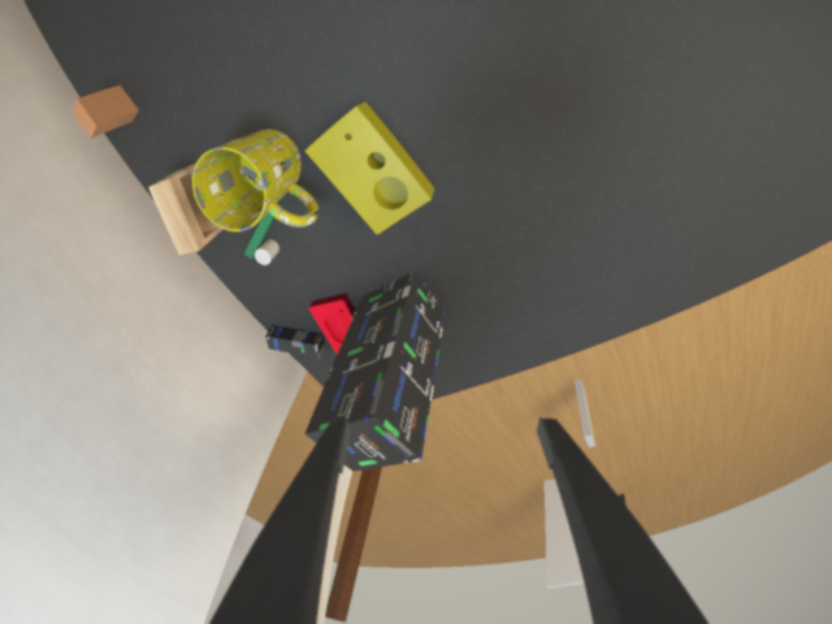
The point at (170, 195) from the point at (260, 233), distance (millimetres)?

110

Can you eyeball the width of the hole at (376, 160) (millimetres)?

16

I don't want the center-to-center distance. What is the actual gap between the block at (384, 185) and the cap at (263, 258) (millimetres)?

119

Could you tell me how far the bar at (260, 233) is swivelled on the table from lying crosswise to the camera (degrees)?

52

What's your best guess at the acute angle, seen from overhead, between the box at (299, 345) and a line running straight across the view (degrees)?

4

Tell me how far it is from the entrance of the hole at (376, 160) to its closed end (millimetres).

24

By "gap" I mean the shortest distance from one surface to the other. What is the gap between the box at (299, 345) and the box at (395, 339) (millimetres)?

84

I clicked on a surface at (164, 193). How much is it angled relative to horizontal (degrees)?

0

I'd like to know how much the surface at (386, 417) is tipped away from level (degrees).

89

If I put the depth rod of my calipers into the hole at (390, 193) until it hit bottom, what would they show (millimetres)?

17

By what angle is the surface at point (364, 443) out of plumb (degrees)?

90

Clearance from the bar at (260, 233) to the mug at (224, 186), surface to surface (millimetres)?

11

